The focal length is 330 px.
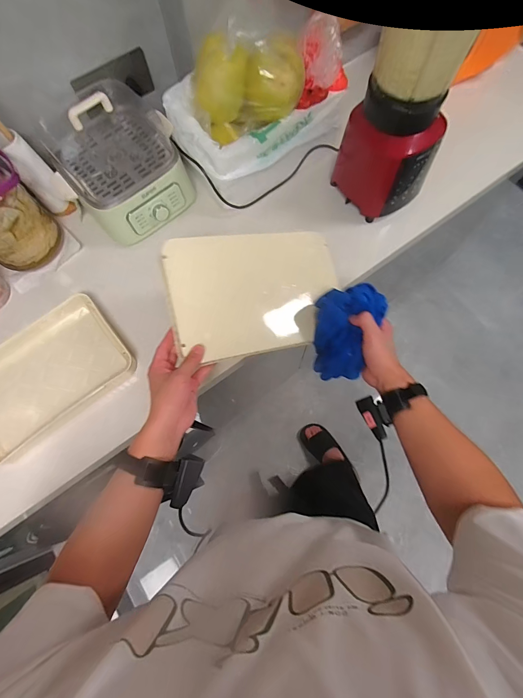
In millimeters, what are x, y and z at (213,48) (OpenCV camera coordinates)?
(-88, -550, 605)

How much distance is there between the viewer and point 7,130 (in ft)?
2.062

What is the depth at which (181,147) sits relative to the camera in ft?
2.312

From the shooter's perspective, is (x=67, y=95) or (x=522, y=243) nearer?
(x=67, y=95)

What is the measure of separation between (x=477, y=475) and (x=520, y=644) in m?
0.232

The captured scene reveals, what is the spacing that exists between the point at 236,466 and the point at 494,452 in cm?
113.6

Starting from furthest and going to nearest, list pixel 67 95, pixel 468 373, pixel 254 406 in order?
pixel 468 373 > pixel 254 406 > pixel 67 95

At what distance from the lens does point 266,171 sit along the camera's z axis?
0.735 m

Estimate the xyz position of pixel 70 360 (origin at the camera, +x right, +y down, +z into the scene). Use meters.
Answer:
(-0.399, 0.023, 0.691)

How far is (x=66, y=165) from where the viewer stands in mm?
711

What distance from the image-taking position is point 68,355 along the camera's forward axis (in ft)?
2.270

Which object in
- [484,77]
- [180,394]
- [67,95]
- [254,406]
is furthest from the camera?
[254,406]

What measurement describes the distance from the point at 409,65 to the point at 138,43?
0.564 metres

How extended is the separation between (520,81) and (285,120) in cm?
69.5

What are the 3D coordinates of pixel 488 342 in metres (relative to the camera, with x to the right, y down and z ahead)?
(1.123, -0.034, 1.635)

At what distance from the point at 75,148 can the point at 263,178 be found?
0.407 meters

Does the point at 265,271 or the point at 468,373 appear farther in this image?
the point at 468,373

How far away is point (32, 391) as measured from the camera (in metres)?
0.680

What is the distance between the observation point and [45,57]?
0.619 meters

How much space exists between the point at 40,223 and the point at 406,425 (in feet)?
2.619

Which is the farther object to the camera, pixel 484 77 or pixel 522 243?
pixel 522 243

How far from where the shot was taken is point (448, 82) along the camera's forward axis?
1.754 feet

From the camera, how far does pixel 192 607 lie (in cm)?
29.9
